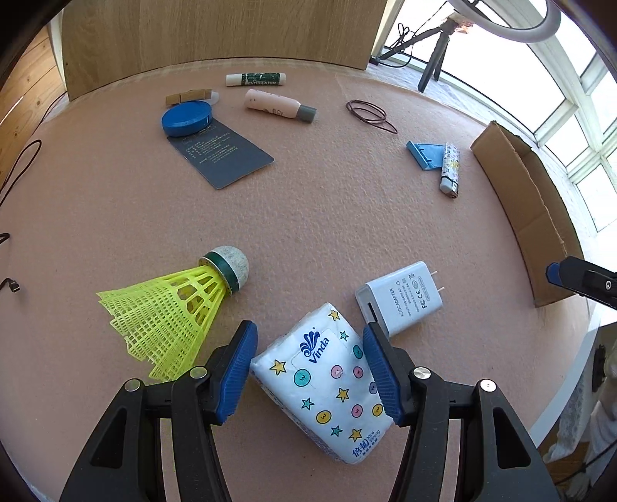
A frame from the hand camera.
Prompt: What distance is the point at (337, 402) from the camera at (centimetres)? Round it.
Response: 10 centimetres

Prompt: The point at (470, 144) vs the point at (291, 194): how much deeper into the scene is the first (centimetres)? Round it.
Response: 11 centimetres

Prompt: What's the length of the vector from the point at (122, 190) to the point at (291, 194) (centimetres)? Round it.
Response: 14 centimetres

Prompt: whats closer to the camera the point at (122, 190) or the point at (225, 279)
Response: the point at (225, 279)

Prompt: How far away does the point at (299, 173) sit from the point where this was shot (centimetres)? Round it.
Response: 18 centimetres

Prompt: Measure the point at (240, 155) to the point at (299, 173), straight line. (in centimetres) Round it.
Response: 5 centimetres

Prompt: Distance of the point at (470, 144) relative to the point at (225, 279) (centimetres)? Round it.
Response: 39 centimetres

